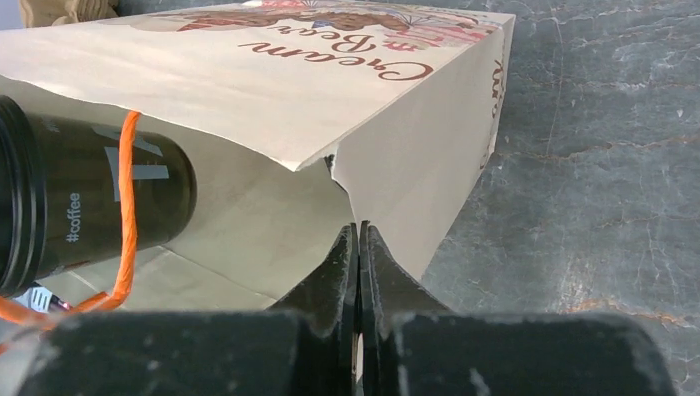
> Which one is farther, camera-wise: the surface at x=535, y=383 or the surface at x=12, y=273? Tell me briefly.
I think the surface at x=12, y=273.
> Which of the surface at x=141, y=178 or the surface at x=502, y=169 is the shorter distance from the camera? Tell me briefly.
It's the surface at x=141, y=178.
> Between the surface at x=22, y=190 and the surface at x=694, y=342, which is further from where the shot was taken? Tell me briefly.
I think the surface at x=694, y=342.
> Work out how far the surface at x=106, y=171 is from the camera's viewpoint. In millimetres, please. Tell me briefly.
Looks like 200 millimetres.
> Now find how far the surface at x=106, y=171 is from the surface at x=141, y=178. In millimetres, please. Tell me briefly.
About 29 millimetres, straight-line.
